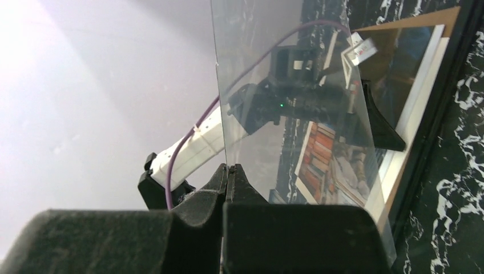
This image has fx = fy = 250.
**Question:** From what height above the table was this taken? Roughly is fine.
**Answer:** It's 13 inches up.

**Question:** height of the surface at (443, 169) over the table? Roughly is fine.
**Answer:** Its height is 0 inches.

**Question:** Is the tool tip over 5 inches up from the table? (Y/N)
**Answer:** Y

